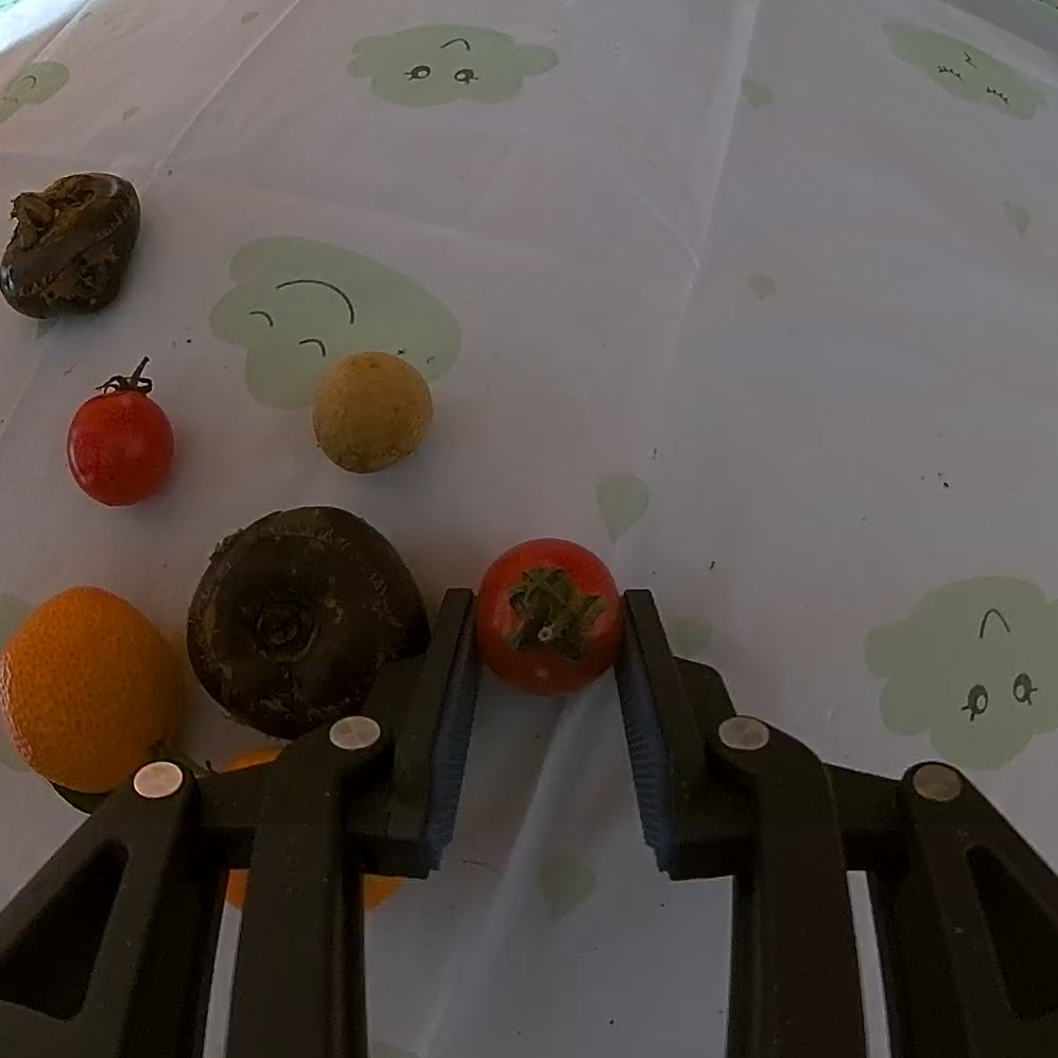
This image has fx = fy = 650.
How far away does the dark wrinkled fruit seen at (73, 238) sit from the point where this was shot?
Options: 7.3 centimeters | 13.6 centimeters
13.6 centimeters
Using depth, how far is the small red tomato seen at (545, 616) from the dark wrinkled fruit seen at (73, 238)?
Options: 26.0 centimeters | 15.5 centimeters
15.5 centimeters
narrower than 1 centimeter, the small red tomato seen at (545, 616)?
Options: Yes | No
No
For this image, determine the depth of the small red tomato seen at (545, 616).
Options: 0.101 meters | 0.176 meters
0.101 meters
